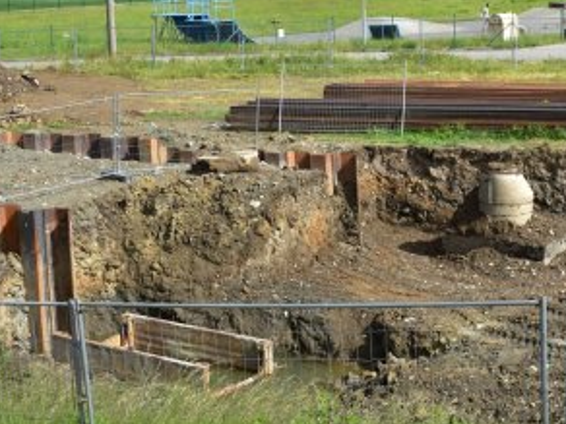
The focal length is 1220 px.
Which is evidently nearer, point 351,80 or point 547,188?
point 547,188

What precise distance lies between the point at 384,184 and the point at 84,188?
6010 mm

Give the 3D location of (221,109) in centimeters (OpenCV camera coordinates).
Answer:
(-141, -239, 2838)

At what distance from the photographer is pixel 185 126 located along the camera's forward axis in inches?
1022

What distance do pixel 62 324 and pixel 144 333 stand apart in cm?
143

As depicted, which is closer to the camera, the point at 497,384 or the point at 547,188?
the point at 497,384

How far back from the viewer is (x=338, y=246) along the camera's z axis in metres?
21.0

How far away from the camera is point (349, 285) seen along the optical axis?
1900 centimetres

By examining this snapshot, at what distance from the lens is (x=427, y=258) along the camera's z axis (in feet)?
66.7

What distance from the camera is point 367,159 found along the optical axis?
882 inches

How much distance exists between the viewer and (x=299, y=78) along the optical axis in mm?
33777

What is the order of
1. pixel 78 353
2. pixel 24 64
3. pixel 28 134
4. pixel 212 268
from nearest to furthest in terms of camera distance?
pixel 78 353 → pixel 212 268 → pixel 28 134 → pixel 24 64

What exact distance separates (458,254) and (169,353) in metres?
6.23

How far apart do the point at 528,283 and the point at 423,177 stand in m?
4.34

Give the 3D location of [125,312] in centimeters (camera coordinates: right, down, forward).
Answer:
(-218, 140, 1708)

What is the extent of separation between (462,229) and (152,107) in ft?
35.4

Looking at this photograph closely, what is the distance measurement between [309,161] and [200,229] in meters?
3.16

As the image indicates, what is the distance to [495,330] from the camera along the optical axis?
16265mm

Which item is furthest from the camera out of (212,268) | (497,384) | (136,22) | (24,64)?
(136,22)

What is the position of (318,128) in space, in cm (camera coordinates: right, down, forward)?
(74, -171, 2496)

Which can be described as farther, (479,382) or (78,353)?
(479,382)

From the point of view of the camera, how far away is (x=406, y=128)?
2451 cm

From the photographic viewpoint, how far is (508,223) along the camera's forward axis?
19687mm
